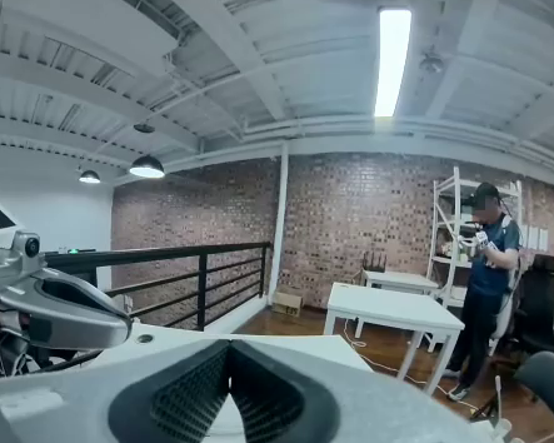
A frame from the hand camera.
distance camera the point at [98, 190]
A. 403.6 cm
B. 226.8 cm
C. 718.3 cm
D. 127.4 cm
A
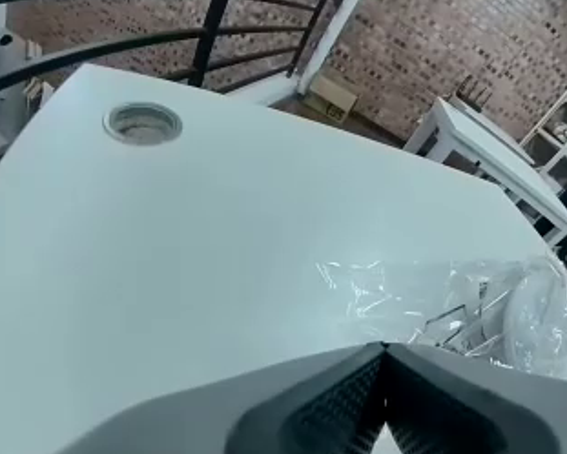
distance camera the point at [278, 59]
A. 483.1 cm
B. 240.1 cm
B
